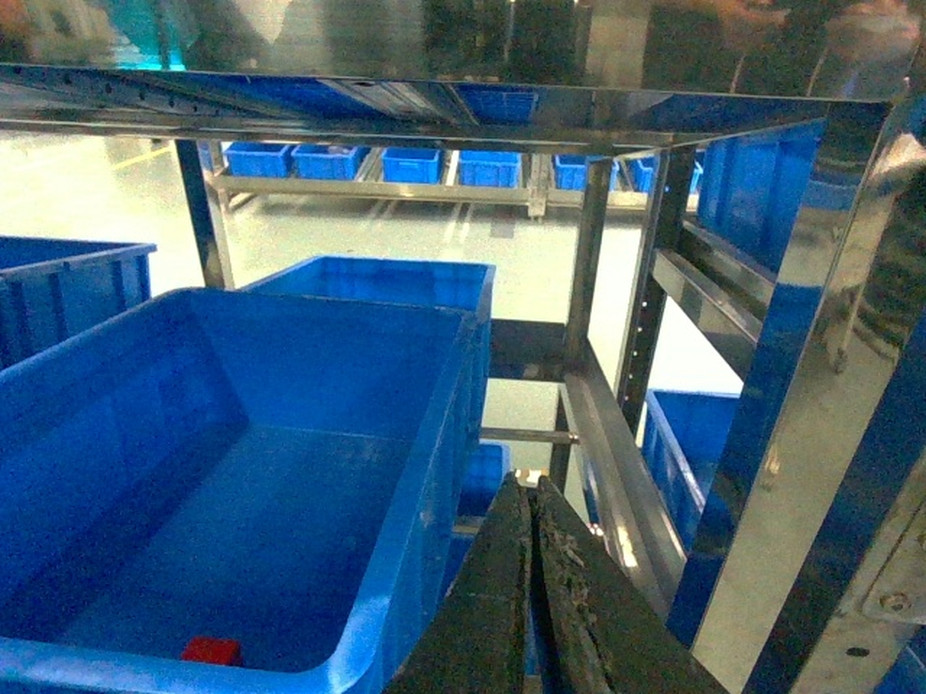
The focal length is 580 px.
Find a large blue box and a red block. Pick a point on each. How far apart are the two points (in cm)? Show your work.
Large blue box: pixel (423, 282), depth: about 104.6 cm
Red block: pixel (204, 649), depth: about 35.8 cm
Offset across the image: about 33.1 cm
Depth offset = 104.6 - 35.8 = 68.8 cm
Distance = sqrt(offset across the image^2 + depth offset^2) = sqrt(33.1^2 + 68.8^2) = 76.3 cm
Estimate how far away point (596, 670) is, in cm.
6.8
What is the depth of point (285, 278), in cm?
88.0
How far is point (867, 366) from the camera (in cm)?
21.6
